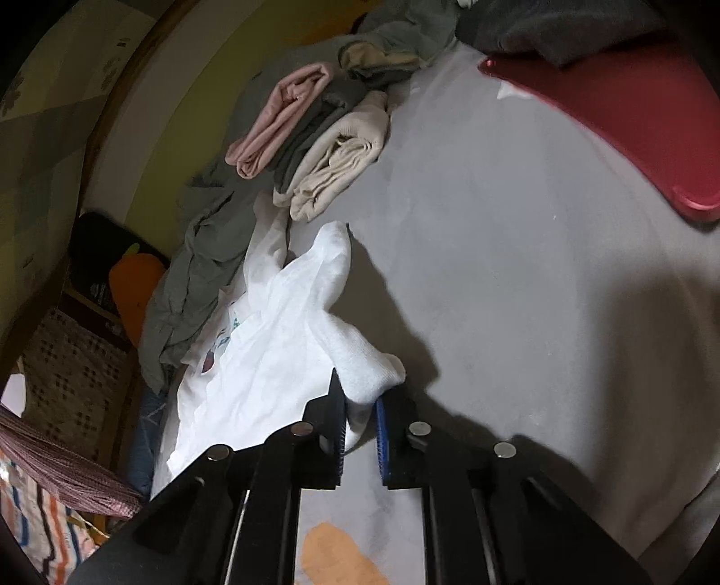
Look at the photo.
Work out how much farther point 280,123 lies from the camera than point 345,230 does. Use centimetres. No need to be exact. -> About 3 cm.
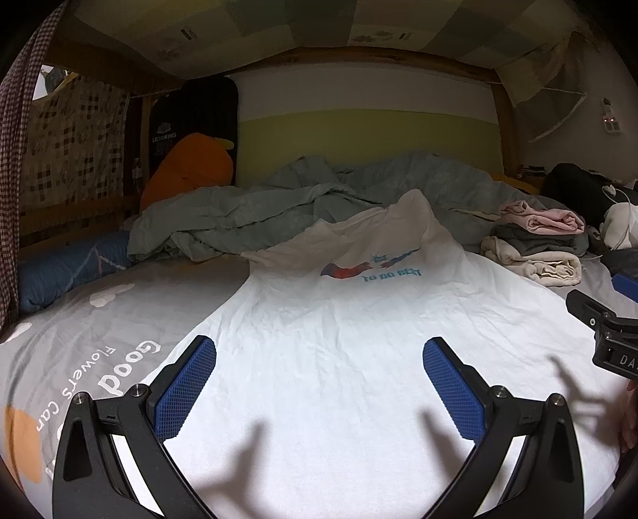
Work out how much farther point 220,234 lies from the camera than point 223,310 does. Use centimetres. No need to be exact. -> About 36 cm.
